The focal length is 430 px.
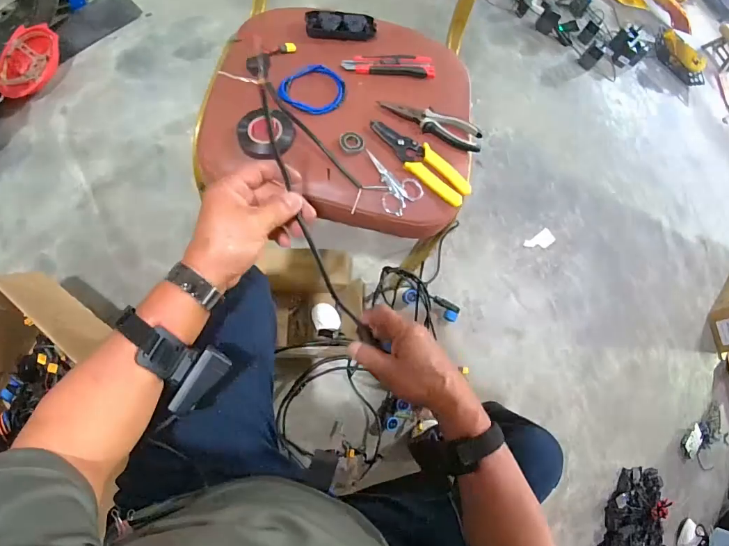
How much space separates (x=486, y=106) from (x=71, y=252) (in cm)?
121.2

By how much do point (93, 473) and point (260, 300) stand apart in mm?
260

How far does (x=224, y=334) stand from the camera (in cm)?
41.9

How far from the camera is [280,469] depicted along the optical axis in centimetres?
47.7

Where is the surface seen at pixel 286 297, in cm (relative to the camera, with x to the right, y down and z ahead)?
(-17.5, 5.4, 95.0)

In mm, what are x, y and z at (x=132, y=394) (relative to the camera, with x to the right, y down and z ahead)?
(-187, 97, 300)

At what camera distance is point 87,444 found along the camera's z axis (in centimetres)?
26.9

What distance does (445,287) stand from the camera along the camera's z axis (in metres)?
1.03

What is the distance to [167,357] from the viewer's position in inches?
12.70

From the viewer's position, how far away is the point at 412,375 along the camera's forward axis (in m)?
0.42

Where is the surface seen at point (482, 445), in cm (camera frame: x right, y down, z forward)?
(12.3, 16.6, 39.0)

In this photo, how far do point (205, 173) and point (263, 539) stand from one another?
0.45 metres

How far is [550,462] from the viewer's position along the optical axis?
0.51 m

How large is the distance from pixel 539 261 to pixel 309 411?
2.373 feet

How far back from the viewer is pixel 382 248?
1.07 metres

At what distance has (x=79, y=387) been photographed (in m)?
0.28
